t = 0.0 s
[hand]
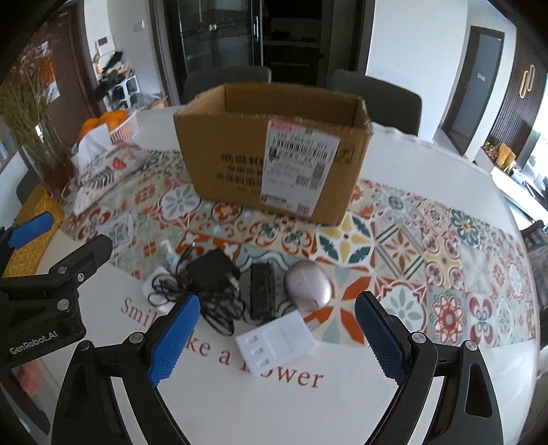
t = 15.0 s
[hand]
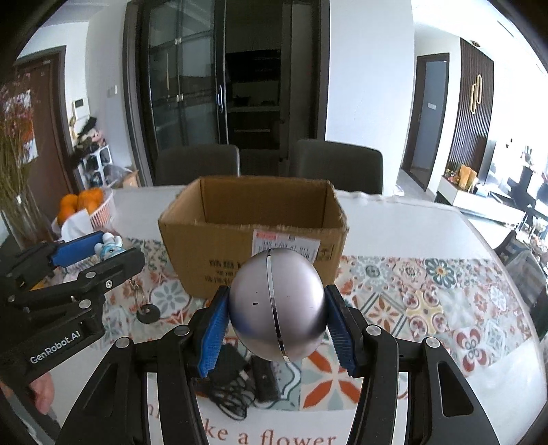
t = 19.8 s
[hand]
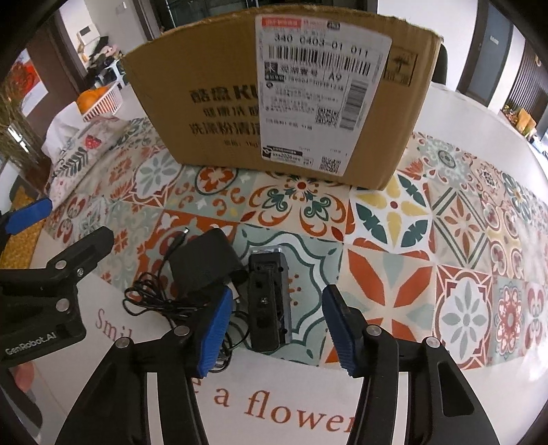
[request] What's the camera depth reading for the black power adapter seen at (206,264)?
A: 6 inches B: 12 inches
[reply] A
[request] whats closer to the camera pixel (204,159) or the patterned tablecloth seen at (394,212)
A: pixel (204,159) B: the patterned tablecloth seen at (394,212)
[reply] B
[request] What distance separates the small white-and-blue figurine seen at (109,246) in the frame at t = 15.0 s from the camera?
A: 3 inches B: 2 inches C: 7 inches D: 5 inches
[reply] D
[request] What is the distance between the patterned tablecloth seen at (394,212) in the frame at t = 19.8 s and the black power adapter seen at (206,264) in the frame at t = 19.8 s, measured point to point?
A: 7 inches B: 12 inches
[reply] A
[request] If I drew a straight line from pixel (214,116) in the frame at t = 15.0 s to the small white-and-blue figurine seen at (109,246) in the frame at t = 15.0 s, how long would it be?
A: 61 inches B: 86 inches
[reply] A
